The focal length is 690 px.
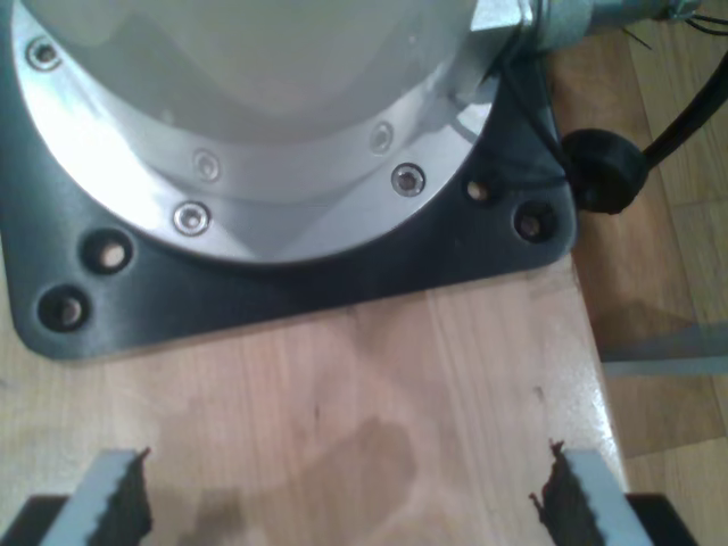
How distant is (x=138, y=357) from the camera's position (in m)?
0.18

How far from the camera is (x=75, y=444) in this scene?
174 millimetres

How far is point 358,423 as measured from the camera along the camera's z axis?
182 mm

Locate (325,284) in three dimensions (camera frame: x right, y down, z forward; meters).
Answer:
(-0.009, 0.002, 0.163)

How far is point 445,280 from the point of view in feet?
0.61

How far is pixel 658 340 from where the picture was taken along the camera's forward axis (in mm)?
1085

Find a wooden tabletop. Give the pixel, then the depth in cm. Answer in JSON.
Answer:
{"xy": [375, 398], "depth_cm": 18.4}

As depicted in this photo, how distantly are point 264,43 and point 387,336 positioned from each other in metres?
0.12

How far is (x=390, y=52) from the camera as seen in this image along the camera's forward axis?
0.08 m

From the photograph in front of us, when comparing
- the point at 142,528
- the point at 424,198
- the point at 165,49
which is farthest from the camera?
the point at 424,198

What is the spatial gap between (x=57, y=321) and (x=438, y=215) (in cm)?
9.9

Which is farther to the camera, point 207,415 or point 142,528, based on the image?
point 207,415

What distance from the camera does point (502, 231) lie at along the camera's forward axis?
189 millimetres

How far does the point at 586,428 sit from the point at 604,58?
1.07m

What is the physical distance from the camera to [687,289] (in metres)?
1.10

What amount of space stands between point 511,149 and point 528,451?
0.08 meters

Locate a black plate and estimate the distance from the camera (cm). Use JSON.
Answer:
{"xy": [286, 286], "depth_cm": 16.3}

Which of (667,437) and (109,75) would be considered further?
(667,437)

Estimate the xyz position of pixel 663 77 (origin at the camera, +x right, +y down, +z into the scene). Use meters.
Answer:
(0.485, -0.326, 1.138)
